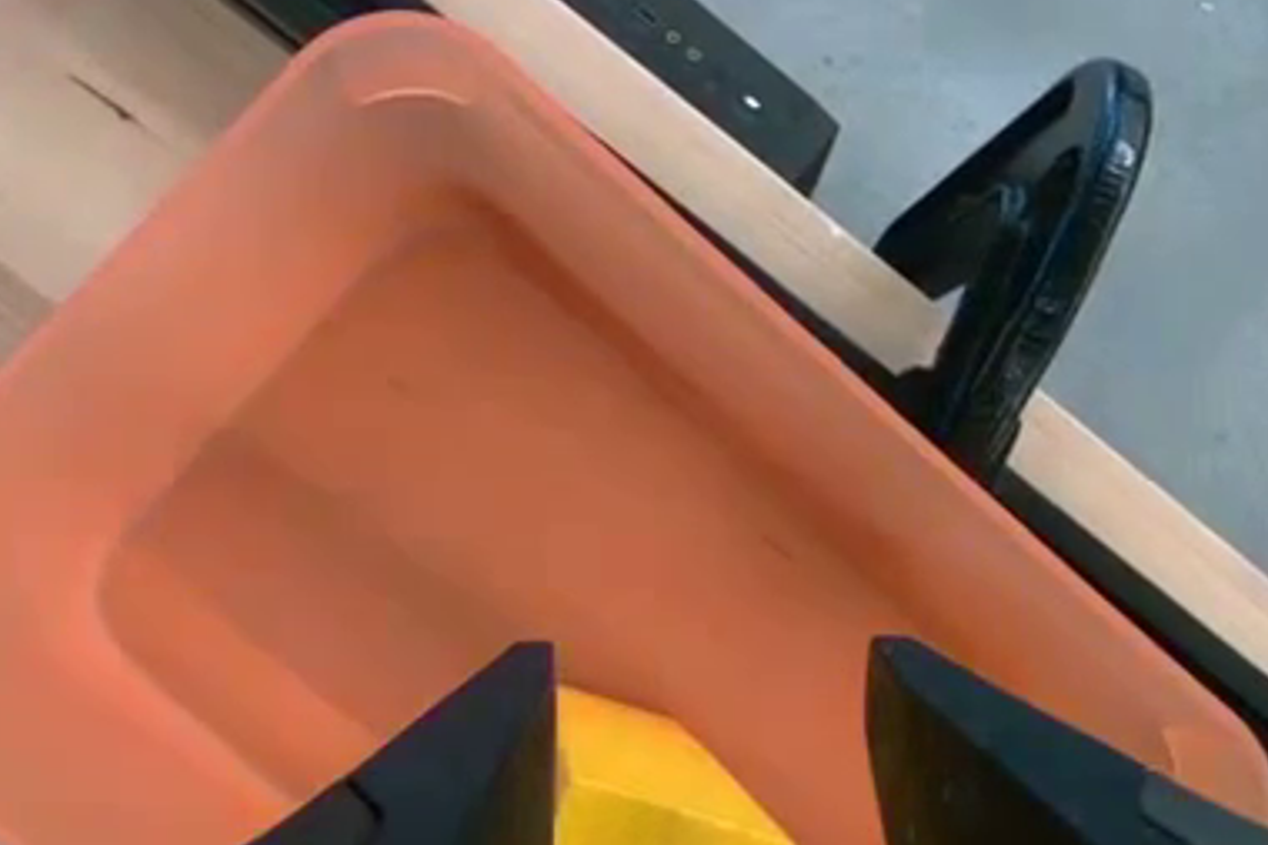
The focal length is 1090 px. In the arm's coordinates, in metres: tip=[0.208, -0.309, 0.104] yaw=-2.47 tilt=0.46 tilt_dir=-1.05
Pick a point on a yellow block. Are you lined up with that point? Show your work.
Yellow block: at (662, 829)
Spot straight below the gripper: (629, 641)
Offset right in the picture ≈ -0.004 m
Offset up in the picture ≈ -0.020 m
Picture right, in the arm's axes = (cos(yaw), sin(yaw)) = (cos(-2.47), sin(-2.47)) = (-0.783, -0.622)
Picture up, in the arm's axes = (-sin(yaw), cos(yaw)) = (0.622, -0.783)
Move = offset right · picture right + offset up · picture up = -0.004 · (-0.783, -0.622) + (-0.020) · (0.622, -0.783) = (-0.009, 0.018) m
Goal = tip + move = (0.208, -0.309) + (-0.009, 0.018) = (0.199, -0.291) m
Length of the move = √((-0.009)² + 0.018²) = 0.02012 m
Lined up (within 0.02 m)? 0.02012 ≥ 0.02, so no
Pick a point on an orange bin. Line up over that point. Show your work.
Orange bin: at (335, 529)
Spot straight below the gripper: (629, 641)
Offset right in the picture ≈ -0.060 m
Offset up in the picture ≈ 0.022 m
Picture right, in the arm's axes = (cos(yaw), sin(yaw)) = (cos(-2.47), sin(-2.47)) = (-0.783, -0.622)
Picture up, in the arm's axes = (-sin(yaw), cos(yaw)) = (0.622, -0.783)
Move = offset right · picture right + offset up · picture up = -0.060 · (-0.783, -0.622) + 0.022 · (0.622, -0.783) = (0.061, 0.020) m
Goal = tip + move = (0.208, -0.309) + (0.061, 0.020) = (0.269, -0.289) m
Length of the move = √(0.061² + 0.020²) = 0.064 m
Already lined up (within 0.02 m)? 0.064 ≥ 0.02, so no
